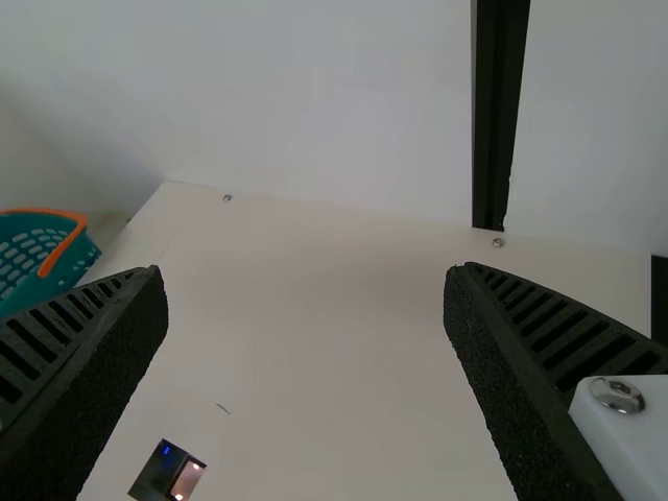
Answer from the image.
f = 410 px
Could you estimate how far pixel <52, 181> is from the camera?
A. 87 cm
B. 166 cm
A. 87 cm
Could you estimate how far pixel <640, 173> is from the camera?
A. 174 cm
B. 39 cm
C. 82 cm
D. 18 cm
B. 39 cm
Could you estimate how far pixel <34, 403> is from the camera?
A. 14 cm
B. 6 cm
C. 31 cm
B. 6 cm
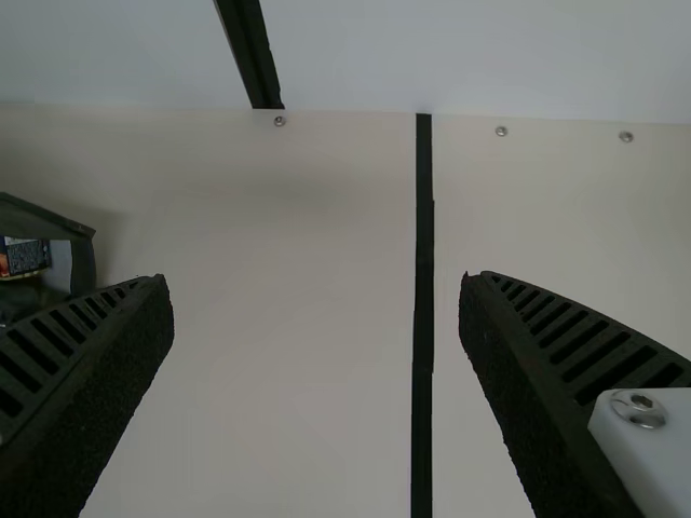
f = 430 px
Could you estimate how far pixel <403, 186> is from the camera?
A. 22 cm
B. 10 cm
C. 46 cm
C. 46 cm
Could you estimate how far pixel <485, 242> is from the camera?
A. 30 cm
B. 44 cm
B. 44 cm
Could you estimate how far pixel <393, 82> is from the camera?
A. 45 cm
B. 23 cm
A. 45 cm
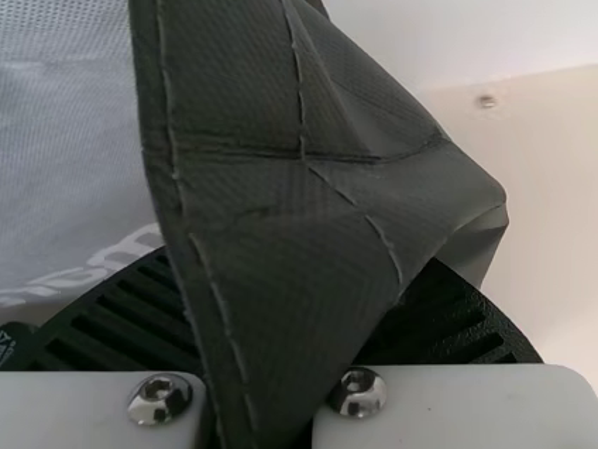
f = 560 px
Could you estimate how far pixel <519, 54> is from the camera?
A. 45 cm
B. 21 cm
A. 45 cm
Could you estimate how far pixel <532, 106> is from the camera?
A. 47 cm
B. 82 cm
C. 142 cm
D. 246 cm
A. 47 cm
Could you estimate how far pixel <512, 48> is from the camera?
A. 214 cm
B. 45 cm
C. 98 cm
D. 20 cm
B. 45 cm
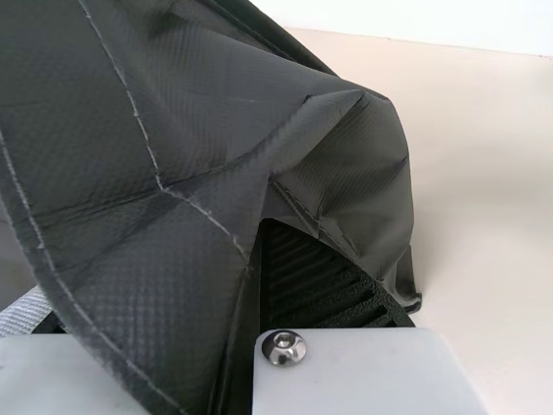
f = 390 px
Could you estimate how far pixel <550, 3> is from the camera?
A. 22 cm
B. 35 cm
B. 35 cm
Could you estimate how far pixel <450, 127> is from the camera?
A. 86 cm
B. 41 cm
B. 41 cm
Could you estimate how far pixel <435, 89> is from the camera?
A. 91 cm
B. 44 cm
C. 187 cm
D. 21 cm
B. 44 cm
